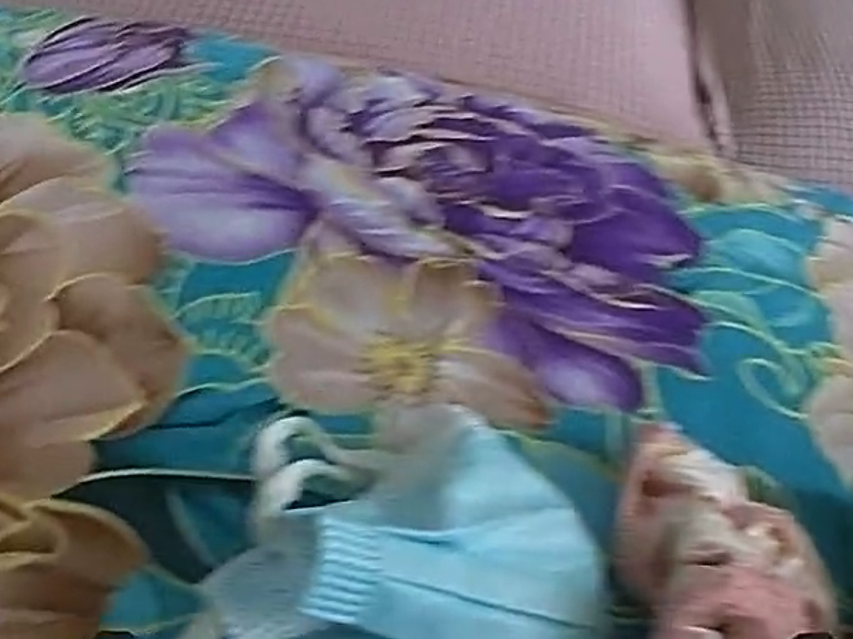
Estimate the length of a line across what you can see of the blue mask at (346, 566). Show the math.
True size ≈ 8.7 cm
Edges: (202, 585), (591, 534)
Size in pixels = sqrt((591 - 202)^2 + (585 - 534)^2) = 392 px
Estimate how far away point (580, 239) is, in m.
0.29
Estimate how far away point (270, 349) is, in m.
0.24
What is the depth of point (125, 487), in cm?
20.6
